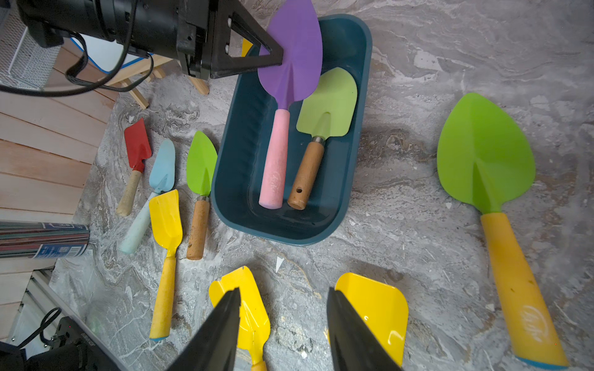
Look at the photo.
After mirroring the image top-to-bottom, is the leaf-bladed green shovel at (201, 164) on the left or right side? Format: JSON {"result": "left"}
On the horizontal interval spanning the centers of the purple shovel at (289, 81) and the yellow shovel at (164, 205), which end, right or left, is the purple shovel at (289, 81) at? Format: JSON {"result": "right"}
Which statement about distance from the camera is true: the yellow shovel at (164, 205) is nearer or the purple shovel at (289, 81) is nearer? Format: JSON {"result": "the purple shovel is nearer"}
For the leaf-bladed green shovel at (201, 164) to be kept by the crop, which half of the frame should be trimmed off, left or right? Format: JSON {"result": "right"}
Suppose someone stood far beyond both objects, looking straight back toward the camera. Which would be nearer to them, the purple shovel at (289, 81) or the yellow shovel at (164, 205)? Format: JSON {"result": "the yellow shovel"}
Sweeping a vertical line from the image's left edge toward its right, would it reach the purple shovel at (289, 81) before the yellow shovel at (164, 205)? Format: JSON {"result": "no"}
